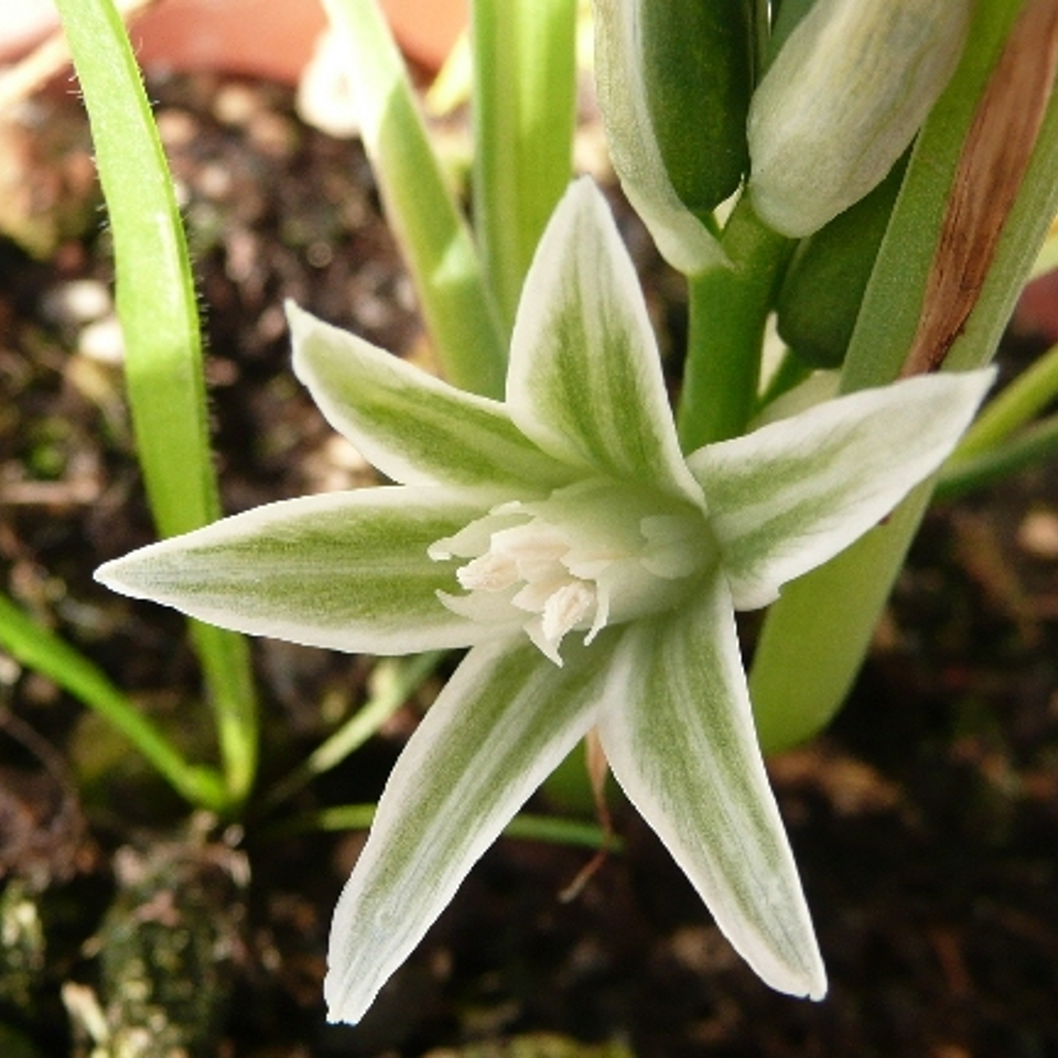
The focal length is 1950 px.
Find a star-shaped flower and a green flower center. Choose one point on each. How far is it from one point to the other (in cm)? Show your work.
Star-shaped flower: pixel (556, 587), depth ~ 10.5 cm
Green flower center: pixel (578, 560), depth ~ 10.4 cm
Gap in the image plane ~ 0.2 cm
Depth gap = 10.5 - 10.4 = 0.1 cm
Distance = sqrt(gap in the image plane**2 + depth gap**2) = sqrt(0.2**2 + 0.1**2) = 0.2 cm
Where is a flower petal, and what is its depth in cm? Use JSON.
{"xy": [710, 784], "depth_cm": 9.9}
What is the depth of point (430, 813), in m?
0.104
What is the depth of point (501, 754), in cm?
10.6
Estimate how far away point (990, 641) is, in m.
0.177
